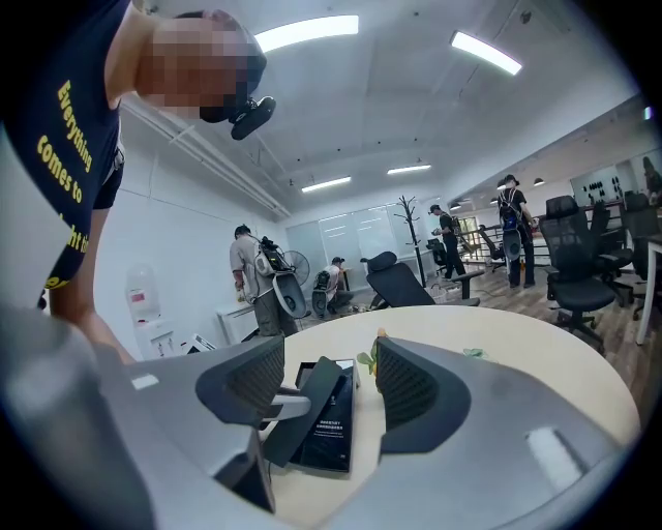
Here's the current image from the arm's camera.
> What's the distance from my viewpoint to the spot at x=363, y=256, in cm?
452 centimeters
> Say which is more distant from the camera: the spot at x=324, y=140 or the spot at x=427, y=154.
the spot at x=427, y=154
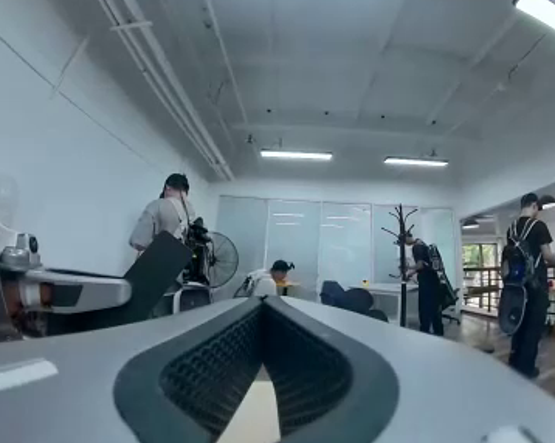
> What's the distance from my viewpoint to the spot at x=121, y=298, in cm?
20 centimeters
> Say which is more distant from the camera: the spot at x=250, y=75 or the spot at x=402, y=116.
the spot at x=402, y=116
